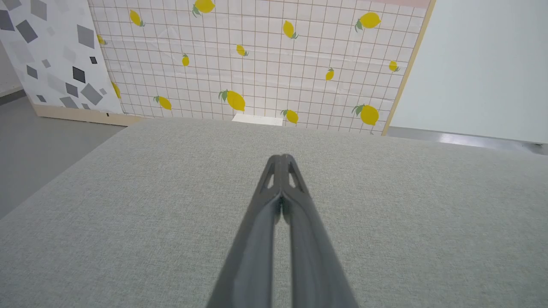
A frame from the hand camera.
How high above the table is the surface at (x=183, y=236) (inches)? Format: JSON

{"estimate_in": 0.0}

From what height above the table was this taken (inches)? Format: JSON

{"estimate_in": 7.8}

